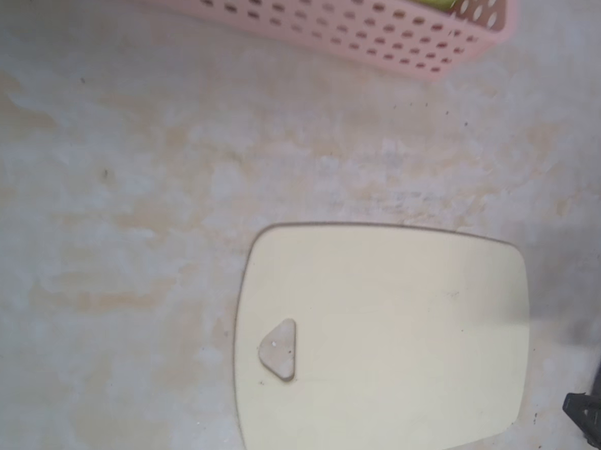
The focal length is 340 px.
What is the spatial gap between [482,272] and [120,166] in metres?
0.311

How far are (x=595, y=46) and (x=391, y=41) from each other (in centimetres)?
29.8

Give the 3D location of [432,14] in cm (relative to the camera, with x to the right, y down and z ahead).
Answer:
(8.6, -12.6, 22.2)

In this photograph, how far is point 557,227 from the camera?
0.338m

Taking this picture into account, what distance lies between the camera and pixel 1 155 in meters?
0.238

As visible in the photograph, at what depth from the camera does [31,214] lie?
0.784 ft

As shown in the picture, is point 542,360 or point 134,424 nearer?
point 134,424

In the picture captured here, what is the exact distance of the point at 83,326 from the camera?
24.0cm

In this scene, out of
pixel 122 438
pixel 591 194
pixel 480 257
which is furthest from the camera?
pixel 591 194

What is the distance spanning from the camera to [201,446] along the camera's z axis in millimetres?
250

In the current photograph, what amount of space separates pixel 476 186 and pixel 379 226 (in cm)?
11.3

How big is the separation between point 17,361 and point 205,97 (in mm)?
198

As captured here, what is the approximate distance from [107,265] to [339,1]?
21.7 centimetres

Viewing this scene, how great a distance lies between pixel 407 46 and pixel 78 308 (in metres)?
0.282

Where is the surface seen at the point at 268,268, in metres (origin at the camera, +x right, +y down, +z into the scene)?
(-0.022, 0.033, 0.266)

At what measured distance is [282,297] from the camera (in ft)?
0.875

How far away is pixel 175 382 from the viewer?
24.9 centimetres

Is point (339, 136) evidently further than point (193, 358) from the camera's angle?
Yes

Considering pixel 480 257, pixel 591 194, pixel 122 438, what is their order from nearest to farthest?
pixel 122 438, pixel 480 257, pixel 591 194

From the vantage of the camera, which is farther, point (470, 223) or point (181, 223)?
point (470, 223)

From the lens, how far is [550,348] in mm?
331

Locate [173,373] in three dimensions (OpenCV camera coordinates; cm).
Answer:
(-8.8, 10.0, 24.9)

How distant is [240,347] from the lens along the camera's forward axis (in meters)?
0.258
